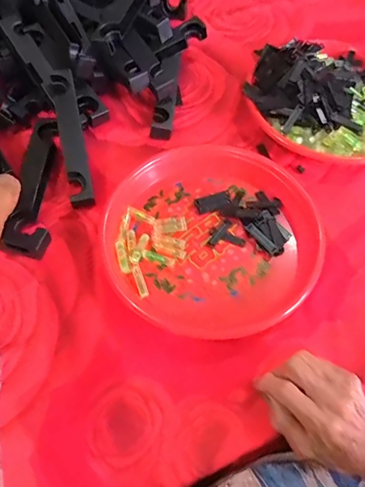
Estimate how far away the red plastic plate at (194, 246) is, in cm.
45.1
